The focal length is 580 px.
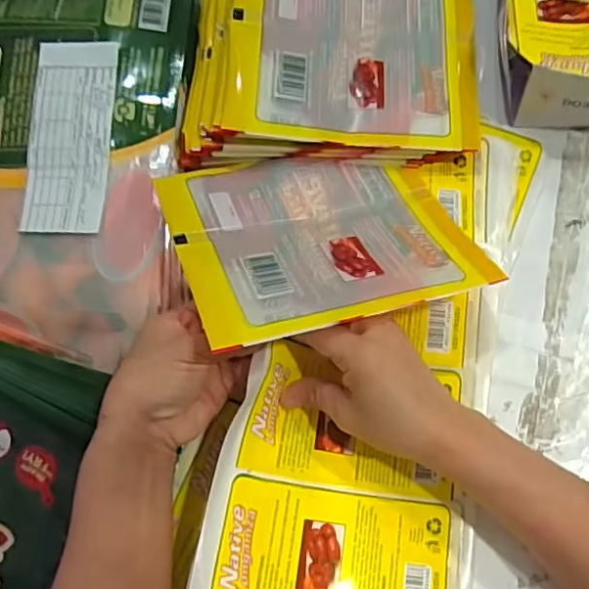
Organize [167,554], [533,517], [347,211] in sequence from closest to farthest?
[533,517] < [167,554] < [347,211]

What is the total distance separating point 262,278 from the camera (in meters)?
0.34

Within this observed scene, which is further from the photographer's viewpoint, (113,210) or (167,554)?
(113,210)

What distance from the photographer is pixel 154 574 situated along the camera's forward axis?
1.013ft

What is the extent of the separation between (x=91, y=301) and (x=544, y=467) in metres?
0.30

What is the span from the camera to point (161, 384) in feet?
1.05

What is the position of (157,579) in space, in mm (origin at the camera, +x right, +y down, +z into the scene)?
(-74, 155, 310)

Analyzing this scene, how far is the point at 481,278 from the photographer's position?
13.37 inches

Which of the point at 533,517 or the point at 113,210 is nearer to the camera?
the point at 533,517

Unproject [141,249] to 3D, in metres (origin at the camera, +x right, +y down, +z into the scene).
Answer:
(-0.101, -0.028, 0.407)

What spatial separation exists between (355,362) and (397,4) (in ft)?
0.97

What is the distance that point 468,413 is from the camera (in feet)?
1.04

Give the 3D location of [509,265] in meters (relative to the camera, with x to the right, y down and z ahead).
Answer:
(0.150, -0.020, 0.396)

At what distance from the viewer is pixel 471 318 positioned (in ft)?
1.25

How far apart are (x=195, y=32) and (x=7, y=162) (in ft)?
0.55

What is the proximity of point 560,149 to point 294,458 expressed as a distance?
29.3 cm

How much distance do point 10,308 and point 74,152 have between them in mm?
117

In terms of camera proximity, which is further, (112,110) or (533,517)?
(112,110)

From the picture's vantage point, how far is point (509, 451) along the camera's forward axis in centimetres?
29.9

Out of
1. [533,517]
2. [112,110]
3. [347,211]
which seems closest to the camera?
[533,517]

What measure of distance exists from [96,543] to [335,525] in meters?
0.13

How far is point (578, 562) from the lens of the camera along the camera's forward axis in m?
0.28

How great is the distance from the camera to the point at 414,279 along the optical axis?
339 millimetres
